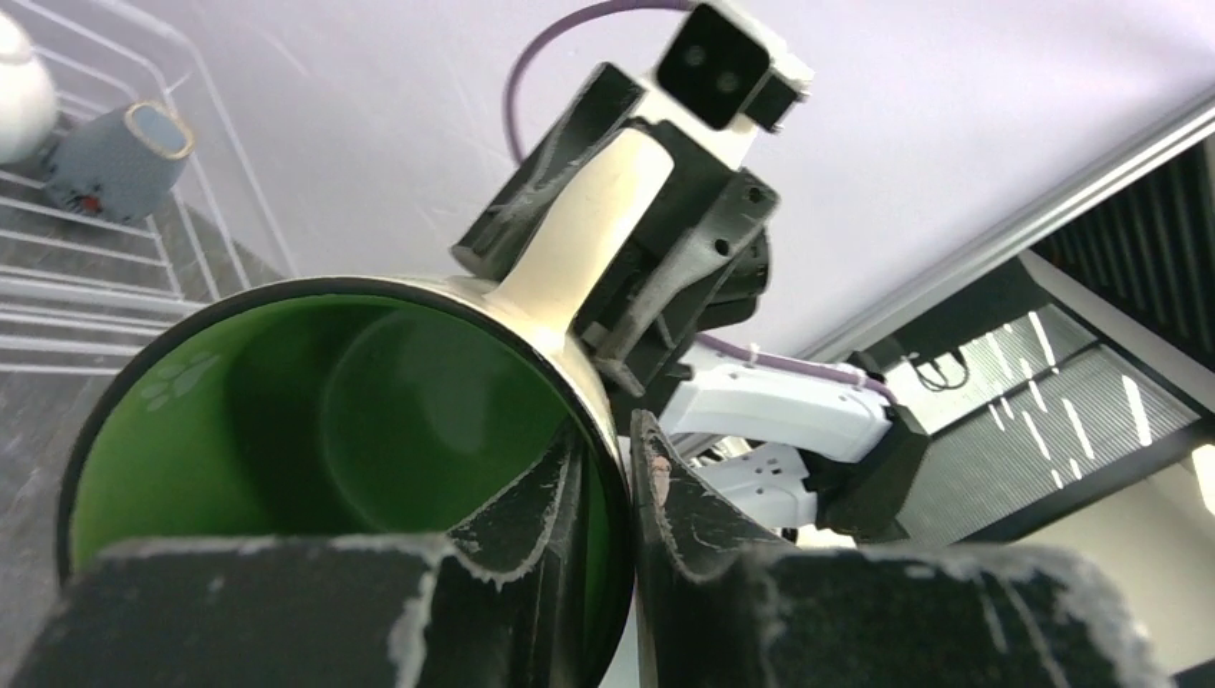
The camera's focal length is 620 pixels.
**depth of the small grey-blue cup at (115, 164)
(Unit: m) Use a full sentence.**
From the look of it, the small grey-blue cup at (115, 164) is 0.445 m from the camera.

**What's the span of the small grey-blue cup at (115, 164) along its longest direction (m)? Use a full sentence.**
End to end, the small grey-blue cup at (115, 164) spans about 0.104 m.

